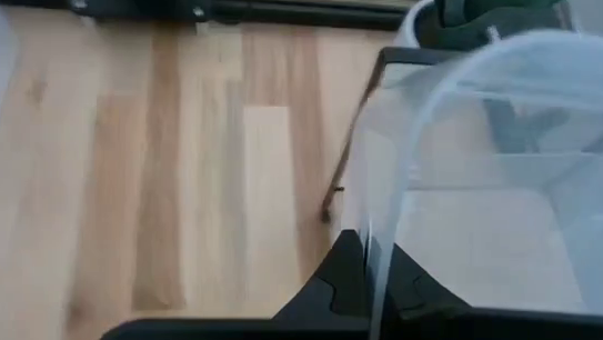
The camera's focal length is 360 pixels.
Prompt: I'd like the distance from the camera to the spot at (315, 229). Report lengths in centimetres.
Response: about 32 cm

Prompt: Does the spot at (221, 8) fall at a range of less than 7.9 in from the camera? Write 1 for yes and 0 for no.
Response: 0

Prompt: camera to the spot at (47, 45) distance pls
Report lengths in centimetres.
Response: about 36 cm

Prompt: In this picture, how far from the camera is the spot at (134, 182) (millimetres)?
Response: about 312 mm

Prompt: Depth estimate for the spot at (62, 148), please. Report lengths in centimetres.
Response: about 32 cm

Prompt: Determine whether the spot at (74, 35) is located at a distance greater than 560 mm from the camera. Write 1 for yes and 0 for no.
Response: 0

